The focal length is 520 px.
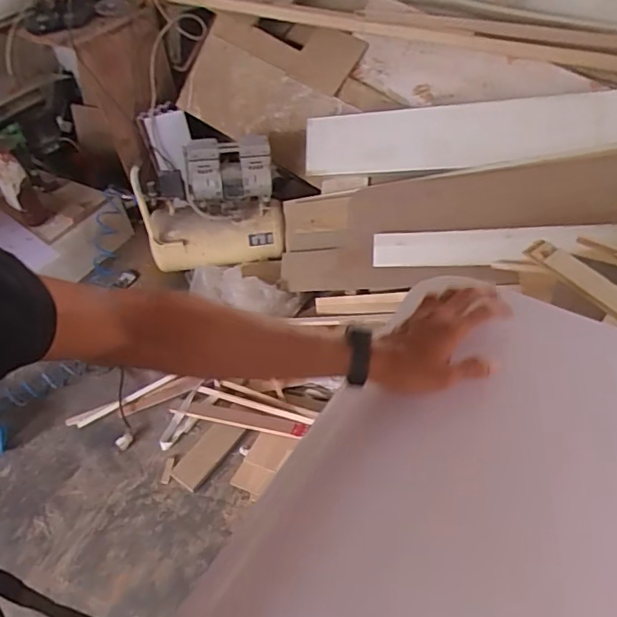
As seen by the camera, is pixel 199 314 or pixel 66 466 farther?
pixel 66 466

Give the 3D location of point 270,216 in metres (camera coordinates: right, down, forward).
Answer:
(-0.137, -0.333, 1.858)

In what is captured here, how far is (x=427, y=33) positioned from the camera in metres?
1.668

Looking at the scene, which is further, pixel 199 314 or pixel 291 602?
pixel 291 602

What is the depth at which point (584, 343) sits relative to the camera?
0.568m

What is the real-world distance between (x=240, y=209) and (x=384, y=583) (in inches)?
58.09

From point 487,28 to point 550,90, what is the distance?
1.017 ft

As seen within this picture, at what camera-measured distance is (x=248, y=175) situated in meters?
1.732

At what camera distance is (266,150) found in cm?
167.4

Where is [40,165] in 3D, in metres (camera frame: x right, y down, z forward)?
(-1.044, -0.558, 2.010)

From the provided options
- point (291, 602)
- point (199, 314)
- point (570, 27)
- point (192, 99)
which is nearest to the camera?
point (199, 314)

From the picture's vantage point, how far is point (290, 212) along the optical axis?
186.6 cm

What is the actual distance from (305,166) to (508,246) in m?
0.772

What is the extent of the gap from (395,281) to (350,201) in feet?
1.143

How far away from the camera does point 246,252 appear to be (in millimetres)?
1862

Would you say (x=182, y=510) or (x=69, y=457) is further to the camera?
(x=69, y=457)

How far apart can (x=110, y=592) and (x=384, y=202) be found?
4.435 ft

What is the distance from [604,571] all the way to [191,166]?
5.102 ft

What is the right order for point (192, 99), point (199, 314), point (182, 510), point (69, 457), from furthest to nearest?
1. point (192, 99)
2. point (69, 457)
3. point (182, 510)
4. point (199, 314)

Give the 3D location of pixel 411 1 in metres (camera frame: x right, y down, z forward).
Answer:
(0.328, -0.983, 1.647)

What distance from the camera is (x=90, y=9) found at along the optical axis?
177.1 cm

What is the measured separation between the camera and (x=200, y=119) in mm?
1954

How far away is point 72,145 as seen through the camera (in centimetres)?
225.3
